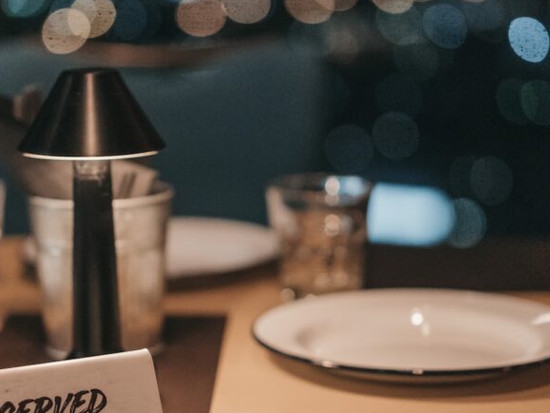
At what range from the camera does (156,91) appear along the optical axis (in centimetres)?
219

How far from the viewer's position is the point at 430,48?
319cm

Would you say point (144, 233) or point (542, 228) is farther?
point (542, 228)

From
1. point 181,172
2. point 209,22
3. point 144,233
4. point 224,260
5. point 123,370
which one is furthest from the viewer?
point 209,22

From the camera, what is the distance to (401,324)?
126 cm

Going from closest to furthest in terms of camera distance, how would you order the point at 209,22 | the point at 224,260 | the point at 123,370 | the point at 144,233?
the point at 123,370
the point at 144,233
the point at 224,260
the point at 209,22

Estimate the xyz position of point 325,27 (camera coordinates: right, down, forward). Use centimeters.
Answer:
(14, -50, 316)

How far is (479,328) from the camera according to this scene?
4.10ft

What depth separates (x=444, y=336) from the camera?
4.09ft

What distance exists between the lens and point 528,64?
10.6 ft

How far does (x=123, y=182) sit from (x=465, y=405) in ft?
1.36

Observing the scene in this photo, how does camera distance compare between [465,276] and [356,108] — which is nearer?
[465,276]

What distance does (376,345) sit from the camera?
1218mm

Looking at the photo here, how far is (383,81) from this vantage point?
326cm

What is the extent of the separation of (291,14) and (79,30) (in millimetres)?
586

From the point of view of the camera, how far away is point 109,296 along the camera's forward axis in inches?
41.2

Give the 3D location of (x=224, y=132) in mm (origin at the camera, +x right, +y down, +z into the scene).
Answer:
(-100, -148, 2220)

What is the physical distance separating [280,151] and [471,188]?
4.24 feet

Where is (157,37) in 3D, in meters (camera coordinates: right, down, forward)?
(-0.33, -0.47, 3.08)

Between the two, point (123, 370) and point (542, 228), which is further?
point (542, 228)

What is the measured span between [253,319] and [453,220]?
89.6 inches

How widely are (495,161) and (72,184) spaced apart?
2425 mm

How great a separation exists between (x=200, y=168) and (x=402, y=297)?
0.98 meters
